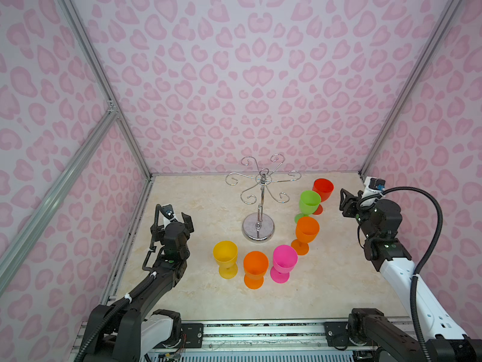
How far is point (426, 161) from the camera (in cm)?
85.0
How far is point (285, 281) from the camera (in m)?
0.872
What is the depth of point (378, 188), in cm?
64.1
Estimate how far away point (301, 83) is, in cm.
91.1
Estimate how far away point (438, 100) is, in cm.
79.4
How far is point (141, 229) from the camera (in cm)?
102.8
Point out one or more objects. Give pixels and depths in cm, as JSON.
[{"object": "pink plastic wine glass", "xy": [285, 258], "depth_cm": 78.4}, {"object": "red plastic wine glass", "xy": [324, 187], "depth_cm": 95.7}, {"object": "yellow plastic wine glass", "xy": [226, 255], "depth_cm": 83.2}, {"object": "green plastic wine glass", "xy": [310, 201], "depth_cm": 96.8}, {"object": "aluminium base rail", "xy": [282, 337], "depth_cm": 75.4}, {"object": "aluminium diagonal frame bar", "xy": [111, 115], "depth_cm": 89.9}]
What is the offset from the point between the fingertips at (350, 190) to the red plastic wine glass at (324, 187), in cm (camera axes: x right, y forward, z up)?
-2.3, 17.9, 1.7
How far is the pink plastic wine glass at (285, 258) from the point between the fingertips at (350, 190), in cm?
32.4
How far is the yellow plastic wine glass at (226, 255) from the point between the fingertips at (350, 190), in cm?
49.7
